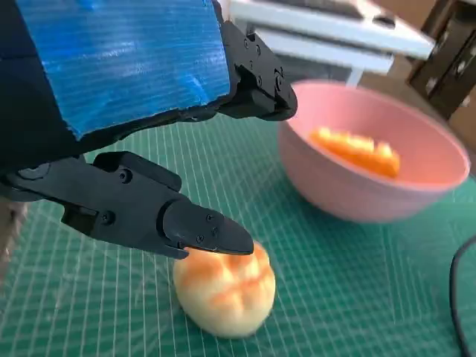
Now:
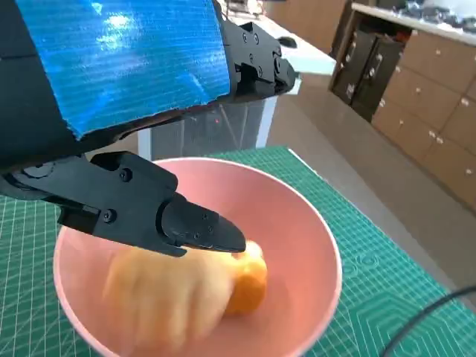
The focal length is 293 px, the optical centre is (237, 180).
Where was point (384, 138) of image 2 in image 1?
[461, 140]
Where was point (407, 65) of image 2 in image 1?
out of view
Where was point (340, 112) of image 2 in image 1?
[414, 106]
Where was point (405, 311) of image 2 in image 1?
out of view
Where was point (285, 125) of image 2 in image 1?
hidden
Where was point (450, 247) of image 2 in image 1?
out of view
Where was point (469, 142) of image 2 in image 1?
out of view
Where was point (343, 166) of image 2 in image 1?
hidden
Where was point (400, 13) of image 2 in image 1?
out of view
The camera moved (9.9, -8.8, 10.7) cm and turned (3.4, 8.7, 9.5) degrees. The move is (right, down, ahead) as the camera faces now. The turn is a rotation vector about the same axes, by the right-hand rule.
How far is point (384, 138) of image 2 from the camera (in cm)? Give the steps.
Same point in image 1: (461, 140)
Lens distortion: small
Without the rotation = (461, 140) rotated by (-3.4, -8.7, -9.5) degrees = (389, 131)
Shift in y = 131 - 138 = -7 px, too small to triangulate
Estimated depth ≈ 261.7 cm
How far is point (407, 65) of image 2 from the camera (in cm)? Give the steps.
Same point in image 1: out of view, so can't triangulate
Estimated depth ≈ 238.1 cm
